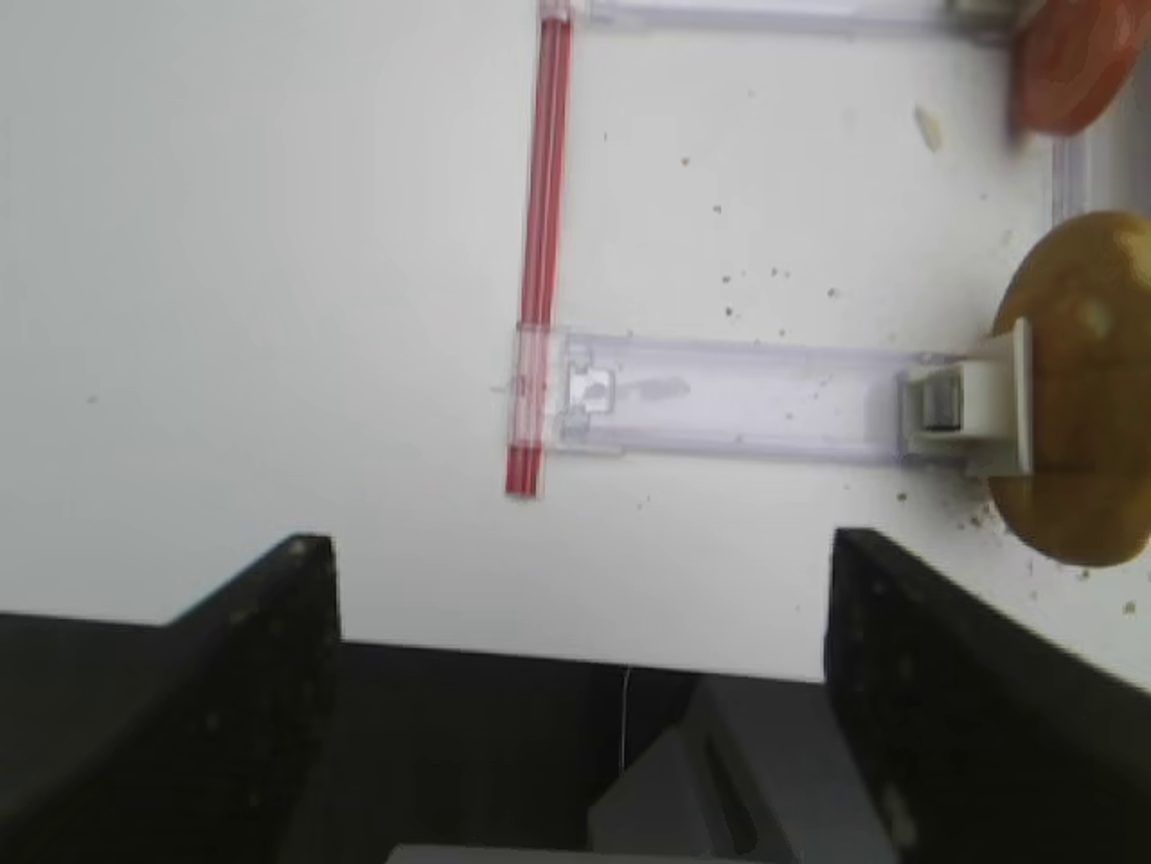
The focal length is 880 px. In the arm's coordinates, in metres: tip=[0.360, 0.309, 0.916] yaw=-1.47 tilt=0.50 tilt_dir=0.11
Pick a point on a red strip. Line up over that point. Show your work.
Red strip: at (542, 256)
Going straight down, the gripper lands at: (579, 544)
Offset right in the picture ≈ -0.012 m
Offset up in the picture ≈ 0.093 m
Picture right, in the arm's axes = (cos(yaw), sin(yaw)) = (cos(-1.47), sin(-1.47)) = (0.101, -0.995)
Picture up, in the arm's axes = (-sin(yaw), cos(yaw)) = (0.995, 0.101)
Move = offset right · picture right + offset up · picture up = -0.012 · (0.101, -0.995) + 0.093 · (0.995, 0.101) = (0.091, 0.021) m
New position = tip + move = (0.360, 0.309) + (0.091, 0.021) = (0.451, 0.330) m
Distance to move = √(0.091² + 0.021²) = 0.093 m
Lined up before moving (within 0.02 m)? 0.093 ≥ 0.02, so no
